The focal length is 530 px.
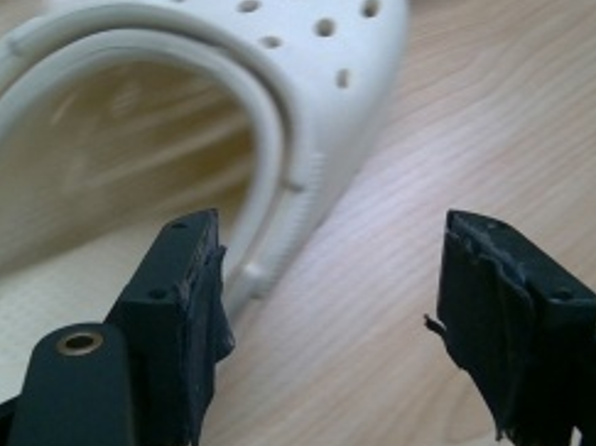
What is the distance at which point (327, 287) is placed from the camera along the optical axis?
8.11 inches

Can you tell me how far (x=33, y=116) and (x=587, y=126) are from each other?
0.25 meters

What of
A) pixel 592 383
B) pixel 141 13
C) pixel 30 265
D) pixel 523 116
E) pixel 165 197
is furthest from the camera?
pixel 523 116

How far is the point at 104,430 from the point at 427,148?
21.5cm

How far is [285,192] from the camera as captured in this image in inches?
5.31

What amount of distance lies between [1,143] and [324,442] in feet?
0.46

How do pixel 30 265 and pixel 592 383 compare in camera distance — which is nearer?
pixel 592 383

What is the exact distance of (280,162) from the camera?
0.443ft

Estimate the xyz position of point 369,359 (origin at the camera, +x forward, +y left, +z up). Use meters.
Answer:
(0.197, -0.026, -0.051)

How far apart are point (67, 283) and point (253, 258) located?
90 mm

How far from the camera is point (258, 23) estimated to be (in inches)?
7.02

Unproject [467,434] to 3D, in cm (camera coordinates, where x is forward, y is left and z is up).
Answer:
(19.1, -6.1, -7.7)

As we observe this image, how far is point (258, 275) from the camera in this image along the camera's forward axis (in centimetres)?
12.6

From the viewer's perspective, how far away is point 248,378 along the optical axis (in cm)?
18.5

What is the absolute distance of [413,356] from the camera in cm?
20.1

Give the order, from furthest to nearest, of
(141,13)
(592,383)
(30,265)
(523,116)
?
1. (523,116)
2. (30,265)
3. (141,13)
4. (592,383)

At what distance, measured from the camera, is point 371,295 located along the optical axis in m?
0.21

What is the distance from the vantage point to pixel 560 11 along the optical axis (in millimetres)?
310

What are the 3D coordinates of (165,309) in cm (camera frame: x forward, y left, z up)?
(7.2, 1.8, -1.2)

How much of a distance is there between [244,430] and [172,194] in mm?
91

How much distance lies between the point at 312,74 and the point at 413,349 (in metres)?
0.11

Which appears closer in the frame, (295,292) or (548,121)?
(295,292)

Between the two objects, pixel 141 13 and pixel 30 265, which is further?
pixel 30 265
